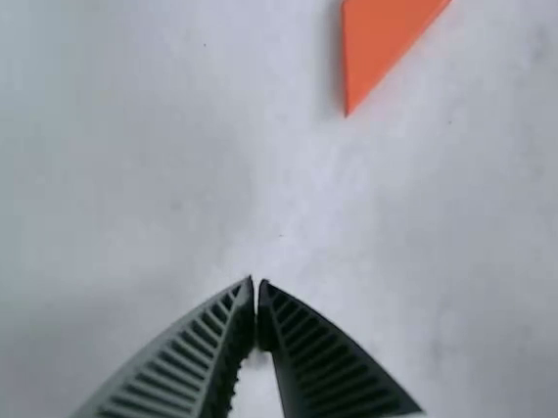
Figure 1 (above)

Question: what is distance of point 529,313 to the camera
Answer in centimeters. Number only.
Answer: 14.7

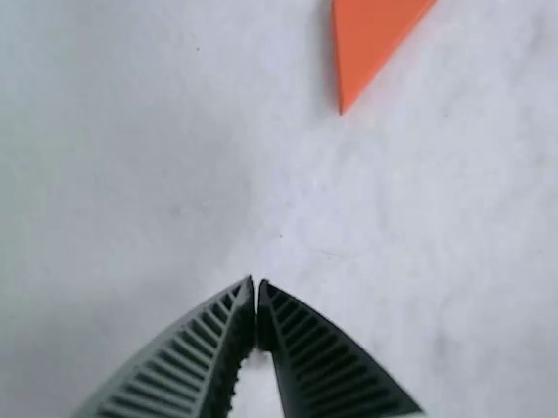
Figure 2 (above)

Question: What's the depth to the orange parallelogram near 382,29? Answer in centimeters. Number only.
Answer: 13.6

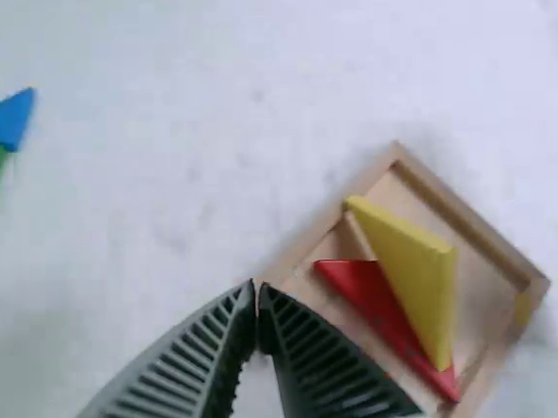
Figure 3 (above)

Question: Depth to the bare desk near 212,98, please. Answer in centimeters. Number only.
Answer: 25.4

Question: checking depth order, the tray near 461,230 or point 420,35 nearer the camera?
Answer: tray near 461,230

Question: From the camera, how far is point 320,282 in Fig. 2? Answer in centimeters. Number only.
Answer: 15.0

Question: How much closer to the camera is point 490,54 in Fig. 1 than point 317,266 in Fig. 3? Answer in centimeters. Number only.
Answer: 8.5

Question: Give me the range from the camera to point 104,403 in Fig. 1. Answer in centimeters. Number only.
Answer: 8.0

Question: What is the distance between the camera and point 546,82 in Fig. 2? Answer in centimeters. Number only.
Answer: 14.3

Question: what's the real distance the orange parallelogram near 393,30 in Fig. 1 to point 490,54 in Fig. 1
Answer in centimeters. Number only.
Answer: 3.5

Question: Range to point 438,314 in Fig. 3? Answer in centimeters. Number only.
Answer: 20.6

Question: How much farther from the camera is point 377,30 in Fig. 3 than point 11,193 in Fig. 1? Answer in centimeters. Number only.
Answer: 13.6

